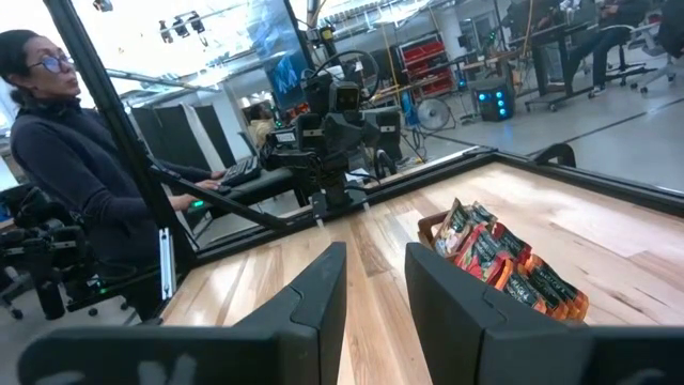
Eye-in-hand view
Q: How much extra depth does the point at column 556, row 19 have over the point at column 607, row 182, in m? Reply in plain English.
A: Close to 3.51 m.
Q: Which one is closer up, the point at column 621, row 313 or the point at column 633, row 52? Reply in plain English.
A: The point at column 621, row 313.
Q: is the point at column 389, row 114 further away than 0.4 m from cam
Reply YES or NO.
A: YES
